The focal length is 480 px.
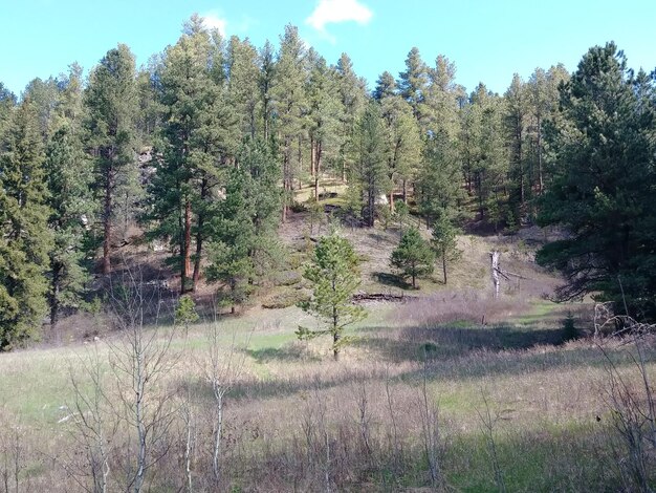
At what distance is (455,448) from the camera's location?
7164 mm

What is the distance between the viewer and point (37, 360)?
1747 cm

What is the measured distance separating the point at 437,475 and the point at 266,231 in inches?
1095

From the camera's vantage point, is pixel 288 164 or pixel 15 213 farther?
pixel 288 164

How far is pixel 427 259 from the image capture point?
118 ft

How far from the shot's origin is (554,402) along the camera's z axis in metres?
8.88

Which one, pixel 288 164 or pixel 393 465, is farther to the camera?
pixel 288 164

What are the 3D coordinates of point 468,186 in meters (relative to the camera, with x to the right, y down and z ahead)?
(17.90, -7.65, 61.53)

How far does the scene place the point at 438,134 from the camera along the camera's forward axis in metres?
48.9

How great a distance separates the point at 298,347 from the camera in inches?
862

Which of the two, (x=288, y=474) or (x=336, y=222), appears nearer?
(x=288, y=474)

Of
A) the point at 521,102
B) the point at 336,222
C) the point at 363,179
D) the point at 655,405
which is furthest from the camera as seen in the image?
the point at 521,102

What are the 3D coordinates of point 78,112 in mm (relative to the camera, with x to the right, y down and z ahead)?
(-28804, -15398, 55844)

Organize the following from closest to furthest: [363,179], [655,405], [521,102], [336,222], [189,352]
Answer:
[655,405], [189,352], [336,222], [363,179], [521,102]

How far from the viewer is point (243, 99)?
46844 millimetres

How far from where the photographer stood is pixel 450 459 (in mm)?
6660

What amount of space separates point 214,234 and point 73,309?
35.0 feet

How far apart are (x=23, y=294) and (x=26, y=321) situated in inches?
55.5

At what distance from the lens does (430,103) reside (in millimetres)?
64750

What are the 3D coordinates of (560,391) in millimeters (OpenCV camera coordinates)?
(4465, 2792, 9320)

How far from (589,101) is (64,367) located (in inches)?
867

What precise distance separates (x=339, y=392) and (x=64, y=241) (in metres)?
23.0

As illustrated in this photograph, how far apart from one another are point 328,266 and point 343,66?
5373 cm
